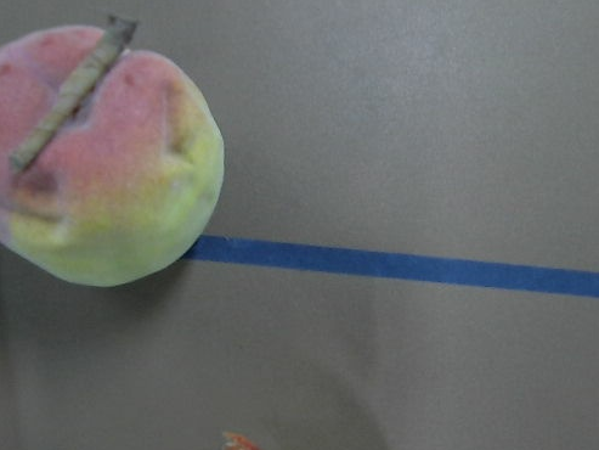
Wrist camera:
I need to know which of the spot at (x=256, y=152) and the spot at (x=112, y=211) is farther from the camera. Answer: The spot at (x=256, y=152)
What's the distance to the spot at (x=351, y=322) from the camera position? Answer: 218 millimetres
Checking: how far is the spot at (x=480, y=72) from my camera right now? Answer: 236 millimetres
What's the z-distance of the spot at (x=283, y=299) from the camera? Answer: 216 millimetres
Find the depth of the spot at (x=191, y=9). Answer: 229 millimetres
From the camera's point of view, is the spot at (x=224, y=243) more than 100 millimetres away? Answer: Yes
